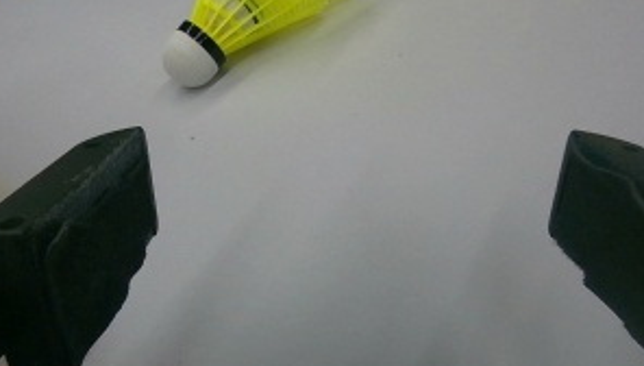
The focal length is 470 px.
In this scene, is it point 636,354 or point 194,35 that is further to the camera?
point 194,35

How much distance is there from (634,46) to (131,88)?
232 mm

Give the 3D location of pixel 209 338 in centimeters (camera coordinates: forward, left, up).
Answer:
(14.1, 3.3, -4.6)

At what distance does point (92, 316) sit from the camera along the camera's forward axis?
0.07 meters

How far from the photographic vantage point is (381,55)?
0.715 ft

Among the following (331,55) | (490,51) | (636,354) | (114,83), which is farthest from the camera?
(114,83)

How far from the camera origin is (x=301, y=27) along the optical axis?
0.25 metres

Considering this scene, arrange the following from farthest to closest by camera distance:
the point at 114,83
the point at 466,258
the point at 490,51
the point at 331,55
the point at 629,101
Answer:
the point at 114,83, the point at 331,55, the point at 490,51, the point at 629,101, the point at 466,258

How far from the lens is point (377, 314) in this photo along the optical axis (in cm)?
13.5

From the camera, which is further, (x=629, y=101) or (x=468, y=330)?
(x=629, y=101)

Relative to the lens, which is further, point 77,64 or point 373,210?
point 77,64

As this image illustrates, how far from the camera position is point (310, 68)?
22.3 centimetres

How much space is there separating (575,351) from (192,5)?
0.903 ft

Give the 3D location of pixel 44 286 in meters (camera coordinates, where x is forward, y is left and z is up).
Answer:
(0.065, 0.038, -0.014)

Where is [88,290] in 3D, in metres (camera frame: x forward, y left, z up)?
(0.074, 0.037, -0.017)

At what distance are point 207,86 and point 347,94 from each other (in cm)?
7.3

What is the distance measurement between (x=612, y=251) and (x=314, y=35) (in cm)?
19.1

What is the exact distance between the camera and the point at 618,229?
0.08 meters

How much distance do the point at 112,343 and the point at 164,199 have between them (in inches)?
2.25

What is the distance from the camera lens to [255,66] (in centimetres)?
23.3

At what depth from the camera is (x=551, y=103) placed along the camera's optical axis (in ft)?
0.58

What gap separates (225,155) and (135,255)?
0.352ft

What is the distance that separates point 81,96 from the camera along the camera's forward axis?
0.25m
